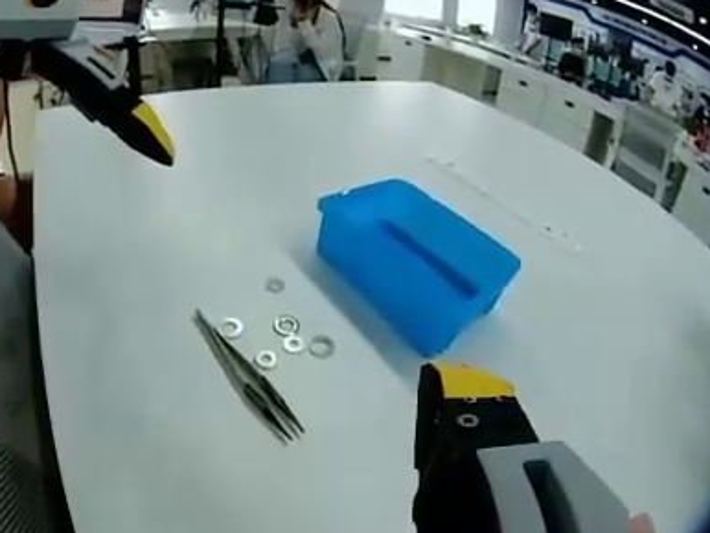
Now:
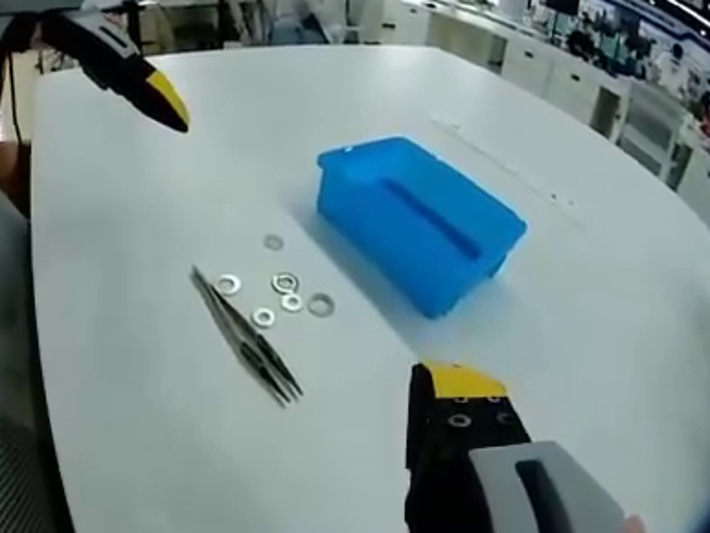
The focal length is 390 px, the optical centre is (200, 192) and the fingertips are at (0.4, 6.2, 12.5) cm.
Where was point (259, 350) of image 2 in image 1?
[262, 391]
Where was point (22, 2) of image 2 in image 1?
[9, 30]
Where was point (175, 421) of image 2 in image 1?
[181, 458]
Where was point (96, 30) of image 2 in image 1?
[84, 61]
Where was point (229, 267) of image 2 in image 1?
[231, 310]
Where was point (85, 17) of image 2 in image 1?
[74, 47]
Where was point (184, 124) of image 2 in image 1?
[170, 157]
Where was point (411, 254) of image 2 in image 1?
[408, 296]
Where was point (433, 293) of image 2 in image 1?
[429, 332]
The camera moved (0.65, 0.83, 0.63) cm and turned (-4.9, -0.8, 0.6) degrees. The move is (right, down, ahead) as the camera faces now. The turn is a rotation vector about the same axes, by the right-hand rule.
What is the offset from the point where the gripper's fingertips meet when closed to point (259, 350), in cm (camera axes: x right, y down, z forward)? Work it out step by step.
Same point in image 1: (262, 391)
Lens distortion: too large to triangulate
Estimated depth ≈ 22.9 cm
Right of the camera ≈ 3.7 cm
Down from the camera ≈ 9.9 cm
From the fingertips = (right, down, depth) - fingertips = (3.7, 9.9, 22.9) - (0.4, 6.2, 12.5) = (3.3, 3.7, 10.4) cm
If I closed now, would that point be between the fingertips? no
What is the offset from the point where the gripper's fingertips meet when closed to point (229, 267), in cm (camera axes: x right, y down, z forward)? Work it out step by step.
Same point in image 1: (231, 310)
Lens distortion: small
Without the rotation = (231, 310) rotated by (4.9, 0.8, -0.6) degrees = (237, 274)
Parallax in x = 237 - 229 = 8 px, too small to triangulate
Estimated depth ≈ 29.1 cm
Right of the camera = (x - centre x) * depth / focal length = (229 - 200) * 29.1 / 390 = 2.2 cm
Down from the camera = (y - centre y) * depth / focal length = (267 - 192) * 29.1 / 390 = 5.6 cm
From the fingertips = (right, down, depth) - fingertips = (2.2, 5.6, 29.1) - (0.4, 6.2, 12.5) = (1.8, -0.6, 16.6) cm
If I closed now, would that point be between the fingertips? no
